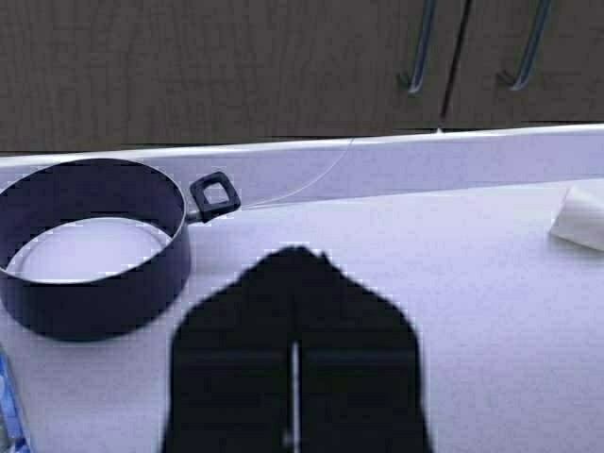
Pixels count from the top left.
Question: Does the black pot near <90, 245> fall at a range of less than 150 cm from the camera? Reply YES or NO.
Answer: YES

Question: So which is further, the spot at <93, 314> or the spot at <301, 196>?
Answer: the spot at <301, 196>

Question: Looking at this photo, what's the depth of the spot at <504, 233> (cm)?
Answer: 83 cm

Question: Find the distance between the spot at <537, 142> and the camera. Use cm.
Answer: 88 cm

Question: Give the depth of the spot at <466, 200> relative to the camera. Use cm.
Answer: 88 cm

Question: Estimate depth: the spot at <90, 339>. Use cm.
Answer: 66 cm

